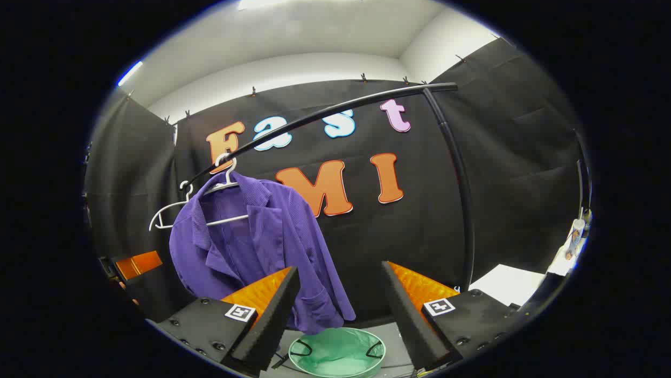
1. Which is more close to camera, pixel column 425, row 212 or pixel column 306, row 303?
pixel column 306, row 303
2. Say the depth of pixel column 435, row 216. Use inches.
roughly 37.3 in
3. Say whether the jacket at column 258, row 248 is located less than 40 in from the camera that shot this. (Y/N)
Y
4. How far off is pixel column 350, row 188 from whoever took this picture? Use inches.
roughly 36.6 in
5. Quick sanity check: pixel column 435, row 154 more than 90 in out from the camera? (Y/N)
N
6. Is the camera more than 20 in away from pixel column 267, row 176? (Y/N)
Y
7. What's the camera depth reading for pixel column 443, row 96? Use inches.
roughly 35.2 in
